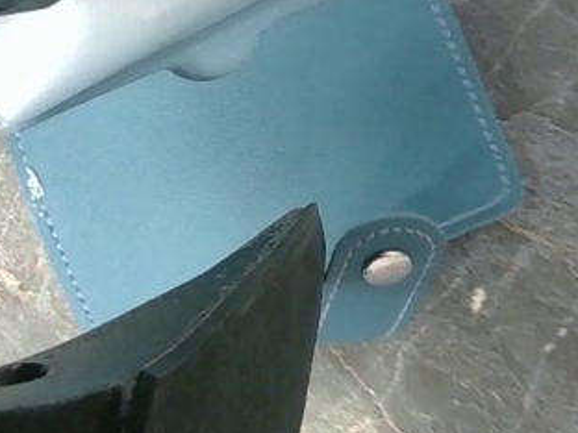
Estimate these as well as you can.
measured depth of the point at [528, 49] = 175 millimetres
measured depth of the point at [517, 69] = 175 millimetres
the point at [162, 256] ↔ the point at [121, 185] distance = 18 millimetres
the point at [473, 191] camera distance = 173 millimetres
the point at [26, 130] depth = 195 millimetres
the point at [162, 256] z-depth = 193 millimetres
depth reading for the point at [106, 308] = 198 millimetres
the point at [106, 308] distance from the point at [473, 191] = 88 millimetres
